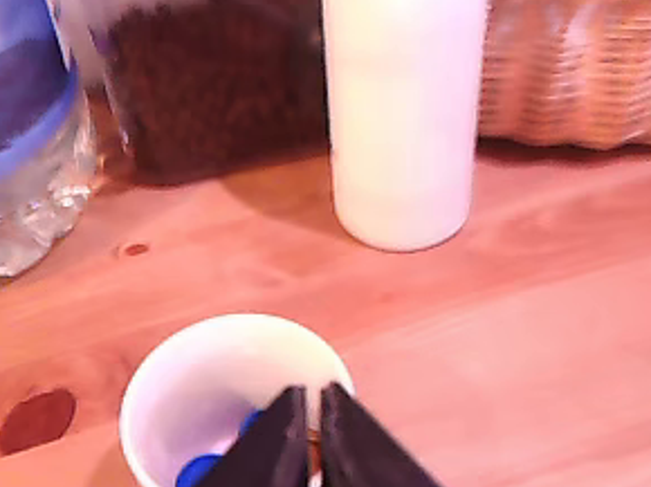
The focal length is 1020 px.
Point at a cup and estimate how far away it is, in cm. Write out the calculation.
Position in the image: (221, 369)
Edges: (123, 448), (323, 340)
Apparent size = sqrt((323 - 123)**2 + (448 - 340)**2) = 227 px
True size ~ 8.2 cm
Distance = focal length * true size / apparent size = 1020 * 8.2 / 227 = 36.8 cm
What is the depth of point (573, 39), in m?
0.484
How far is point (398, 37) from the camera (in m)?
0.417
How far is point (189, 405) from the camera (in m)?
0.408
